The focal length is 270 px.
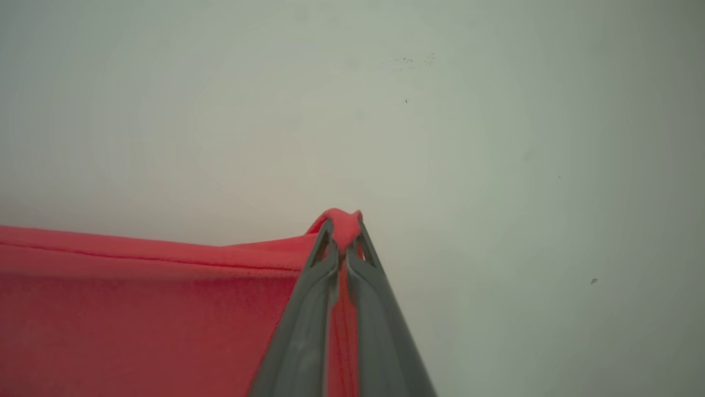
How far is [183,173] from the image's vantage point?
0.680ft

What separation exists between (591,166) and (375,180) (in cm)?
15.9

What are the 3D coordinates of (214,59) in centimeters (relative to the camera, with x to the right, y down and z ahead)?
(-10.1, -11.6, 19.4)

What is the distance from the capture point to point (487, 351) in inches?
9.42

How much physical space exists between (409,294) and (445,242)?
5.3 cm

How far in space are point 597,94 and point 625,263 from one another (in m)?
0.136

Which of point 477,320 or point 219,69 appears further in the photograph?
point 477,320

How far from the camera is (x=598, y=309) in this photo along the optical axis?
0.223m

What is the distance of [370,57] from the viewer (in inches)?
7.47

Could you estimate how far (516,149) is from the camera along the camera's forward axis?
19.3 cm

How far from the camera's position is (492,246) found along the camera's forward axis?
211 mm

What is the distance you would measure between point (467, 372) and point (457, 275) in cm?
10.2

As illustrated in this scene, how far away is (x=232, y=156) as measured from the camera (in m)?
0.203

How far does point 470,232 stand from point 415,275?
5.5cm

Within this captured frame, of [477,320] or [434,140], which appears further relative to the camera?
[477,320]

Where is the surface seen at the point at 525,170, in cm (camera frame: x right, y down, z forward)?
(12.7, -3.6, 19.6)

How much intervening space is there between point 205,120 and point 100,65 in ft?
0.304

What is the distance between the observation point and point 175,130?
200 millimetres

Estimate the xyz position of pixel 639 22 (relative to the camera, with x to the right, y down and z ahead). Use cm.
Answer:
(20.5, -14.0, 17.8)

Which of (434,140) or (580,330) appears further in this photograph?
(580,330)

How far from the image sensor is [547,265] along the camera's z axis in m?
0.214
